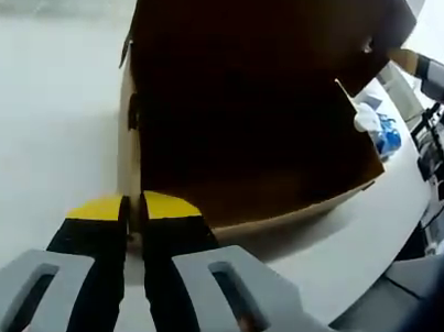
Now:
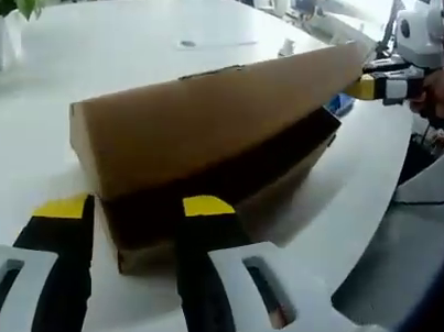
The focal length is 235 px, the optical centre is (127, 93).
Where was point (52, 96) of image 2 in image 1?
[107, 33]
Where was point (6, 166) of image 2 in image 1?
[36, 90]
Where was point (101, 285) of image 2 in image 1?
hidden
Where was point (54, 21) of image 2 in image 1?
out of view
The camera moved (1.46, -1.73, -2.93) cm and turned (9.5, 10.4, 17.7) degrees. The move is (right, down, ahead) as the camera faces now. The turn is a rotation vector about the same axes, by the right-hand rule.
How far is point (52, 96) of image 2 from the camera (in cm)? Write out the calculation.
Same point in image 1: (107, 33)
Lens distortion: small
With the camera's turn undone = (107, 33) rotated by (-9.5, -10.4, -17.7) degrees = (53, 87)
Shift in y = 87 - 96 = -9 px, too small to triangulate
Depth ~ 40.0 cm
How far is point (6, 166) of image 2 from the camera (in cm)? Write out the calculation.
Same point in image 1: (36, 90)
Lens distortion: too large to triangulate
Depth ~ 26.7 cm
